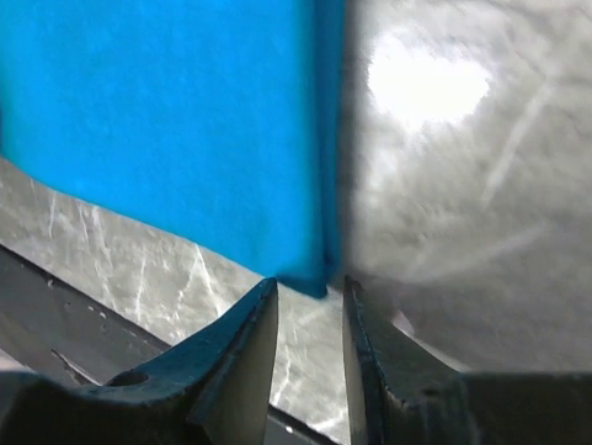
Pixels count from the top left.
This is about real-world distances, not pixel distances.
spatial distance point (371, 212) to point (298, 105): 1.4 inches
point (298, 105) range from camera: 4.6 inches
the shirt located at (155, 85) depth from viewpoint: 5.7 inches
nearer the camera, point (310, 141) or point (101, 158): point (310, 141)
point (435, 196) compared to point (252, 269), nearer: point (435, 196)
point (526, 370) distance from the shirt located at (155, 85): 5.1 inches
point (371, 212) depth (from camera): 5.2 inches
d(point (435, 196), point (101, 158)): 4.7 inches
